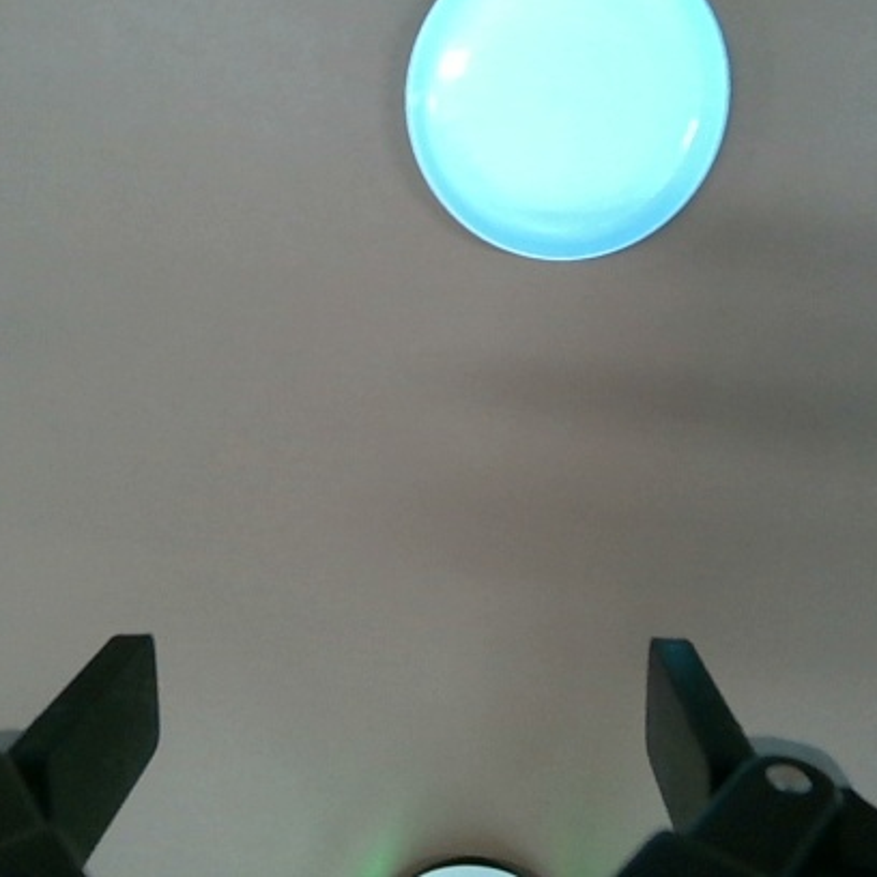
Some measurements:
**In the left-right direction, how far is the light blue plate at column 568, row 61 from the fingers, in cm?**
My estimate is 7.7 cm to the right.

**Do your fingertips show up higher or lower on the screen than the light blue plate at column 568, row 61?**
The fingertips are lower in the frame.

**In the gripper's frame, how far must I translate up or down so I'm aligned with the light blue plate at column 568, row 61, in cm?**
You'd move 21.5 cm up.

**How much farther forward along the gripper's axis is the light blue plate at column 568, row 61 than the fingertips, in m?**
0.346 m from the fingertips.

